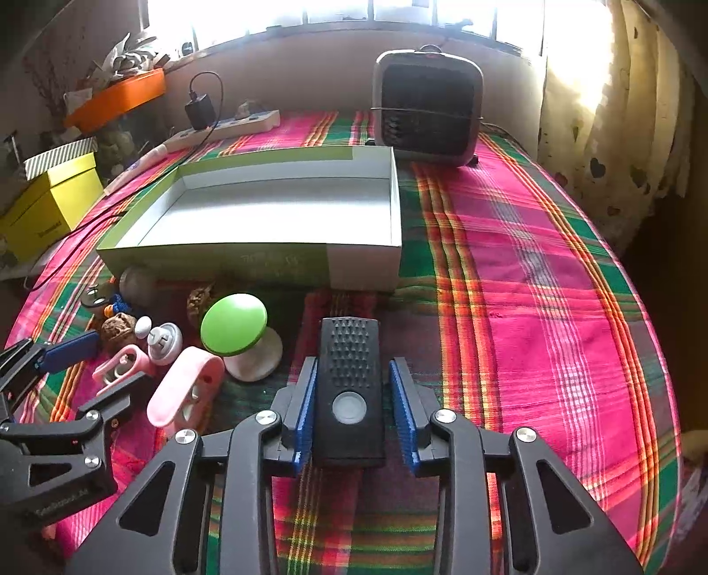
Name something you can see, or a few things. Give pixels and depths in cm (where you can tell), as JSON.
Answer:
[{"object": "yellow box", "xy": [49, 208]}, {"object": "black fan heater", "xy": [427, 109], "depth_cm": 21.9}, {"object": "green-topped knob", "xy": [233, 325], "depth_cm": 11.2}, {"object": "orange tray", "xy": [117, 97]}, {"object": "empty green-and-white box", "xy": [248, 261], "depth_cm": 14.9}]

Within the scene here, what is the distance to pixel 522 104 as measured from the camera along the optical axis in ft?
1.371

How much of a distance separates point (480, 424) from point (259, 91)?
0.689m

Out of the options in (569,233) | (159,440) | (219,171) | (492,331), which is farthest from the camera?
(219,171)

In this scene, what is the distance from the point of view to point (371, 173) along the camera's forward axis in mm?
242

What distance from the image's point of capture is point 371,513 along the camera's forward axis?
8.6 cm

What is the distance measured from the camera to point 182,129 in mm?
502

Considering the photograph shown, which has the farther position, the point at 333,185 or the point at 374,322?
the point at 333,185

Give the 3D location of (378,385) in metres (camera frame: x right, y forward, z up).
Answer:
(0.011, 0.104, -0.035)

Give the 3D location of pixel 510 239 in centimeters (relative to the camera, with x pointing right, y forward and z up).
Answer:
(12.7, 18.8, 4.6)

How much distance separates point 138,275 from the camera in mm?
148

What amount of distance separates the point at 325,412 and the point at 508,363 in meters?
0.099

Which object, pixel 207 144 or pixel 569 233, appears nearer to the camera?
pixel 569 233

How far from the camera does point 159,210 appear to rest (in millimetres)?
225

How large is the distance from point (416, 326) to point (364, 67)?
569 millimetres

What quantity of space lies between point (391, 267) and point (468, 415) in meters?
0.084

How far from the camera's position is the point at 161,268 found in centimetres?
16.3

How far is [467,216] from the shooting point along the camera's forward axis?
0.209 m
